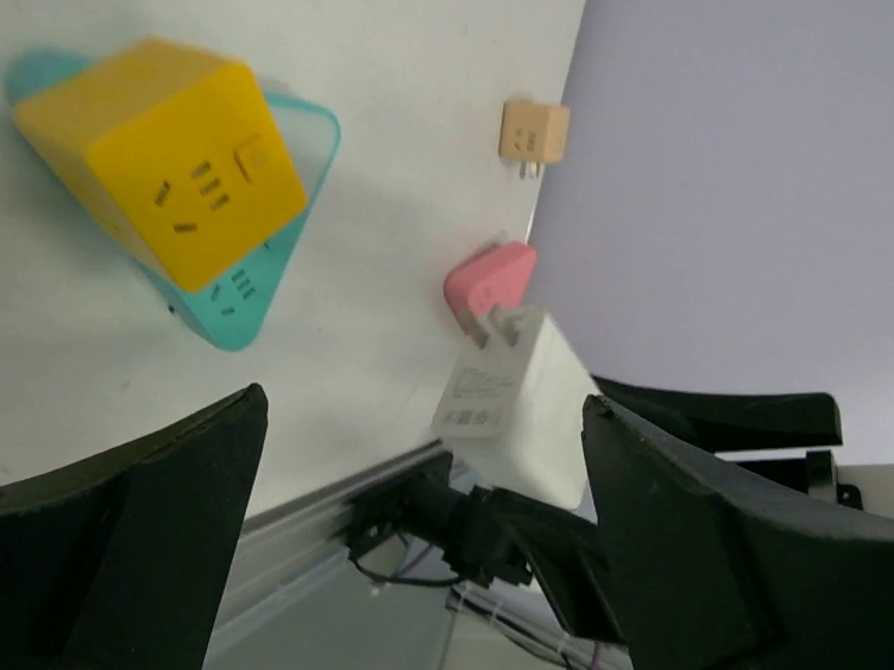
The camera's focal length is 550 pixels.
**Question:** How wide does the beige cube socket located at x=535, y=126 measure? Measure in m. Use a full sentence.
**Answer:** The span of the beige cube socket located at x=535, y=126 from edge to edge is 0.069 m.

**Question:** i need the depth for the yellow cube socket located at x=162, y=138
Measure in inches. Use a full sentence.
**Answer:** The camera is separated from the yellow cube socket located at x=162, y=138 by 6.4 in.

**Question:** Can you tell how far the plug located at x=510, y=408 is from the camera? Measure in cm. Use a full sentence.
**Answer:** Relative to the camera, the plug located at x=510, y=408 sits at a depth of 16.8 cm.

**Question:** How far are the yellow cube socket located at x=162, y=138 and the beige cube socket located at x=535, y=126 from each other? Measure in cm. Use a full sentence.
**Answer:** The actual distance between the yellow cube socket located at x=162, y=138 and the beige cube socket located at x=535, y=126 is close to 45.7 cm.

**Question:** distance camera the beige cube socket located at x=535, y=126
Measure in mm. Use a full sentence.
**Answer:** The camera is separated from the beige cube socket located at x=535, y=126 by 553 mm.

